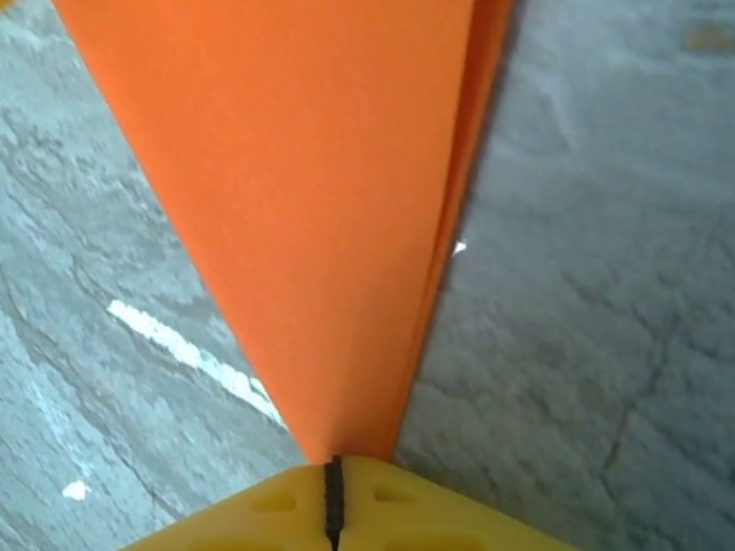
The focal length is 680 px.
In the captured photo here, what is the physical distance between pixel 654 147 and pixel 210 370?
2.74 inches

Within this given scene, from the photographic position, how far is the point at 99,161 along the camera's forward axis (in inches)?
3.85

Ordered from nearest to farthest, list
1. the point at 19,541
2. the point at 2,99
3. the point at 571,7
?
the point at 571,7, the point at 2,99, the point at 19,541

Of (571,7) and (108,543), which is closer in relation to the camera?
(571,7)

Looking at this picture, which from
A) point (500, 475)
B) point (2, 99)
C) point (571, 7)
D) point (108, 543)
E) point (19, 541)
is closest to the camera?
point (571, 7)

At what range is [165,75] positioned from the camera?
0.276ft

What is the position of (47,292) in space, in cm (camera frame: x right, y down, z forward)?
(-5.7, 0.3, 11.7)

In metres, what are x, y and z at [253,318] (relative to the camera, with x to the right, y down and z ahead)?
(-0.016, 0.006, 0.093)

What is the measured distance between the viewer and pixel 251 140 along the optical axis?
0.081 metres

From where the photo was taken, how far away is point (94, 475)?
0.430 ft

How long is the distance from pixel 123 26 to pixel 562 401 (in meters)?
0.071

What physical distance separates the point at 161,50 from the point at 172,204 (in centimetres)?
2.1

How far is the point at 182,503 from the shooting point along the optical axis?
119 millimetres

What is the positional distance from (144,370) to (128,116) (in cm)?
4.3

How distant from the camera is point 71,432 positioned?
0.130 metres

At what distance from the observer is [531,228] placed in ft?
0.229

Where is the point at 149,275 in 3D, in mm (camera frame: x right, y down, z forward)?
(-33, 0, 101)

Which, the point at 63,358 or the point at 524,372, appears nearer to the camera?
the point at 524,372

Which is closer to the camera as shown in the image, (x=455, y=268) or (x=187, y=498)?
(x=455, y=268)

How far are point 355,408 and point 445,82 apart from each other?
4.4cm

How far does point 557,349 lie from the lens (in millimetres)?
73

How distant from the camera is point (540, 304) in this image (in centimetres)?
7.3

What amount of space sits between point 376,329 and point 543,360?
20mm
